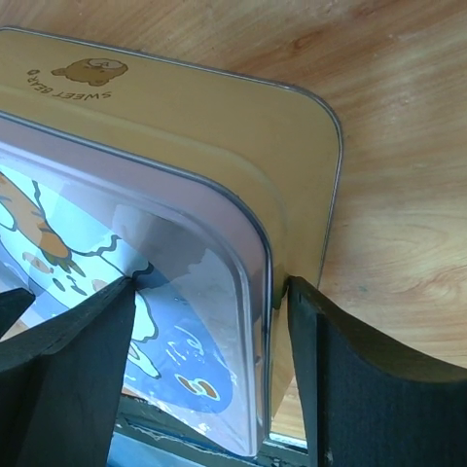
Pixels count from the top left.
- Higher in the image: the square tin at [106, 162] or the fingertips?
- The square tin at [106, 162]
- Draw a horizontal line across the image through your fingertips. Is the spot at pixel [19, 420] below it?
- Yes
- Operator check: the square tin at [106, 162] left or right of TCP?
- Left
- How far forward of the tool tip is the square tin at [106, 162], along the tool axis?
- Approximately 0.008 metres
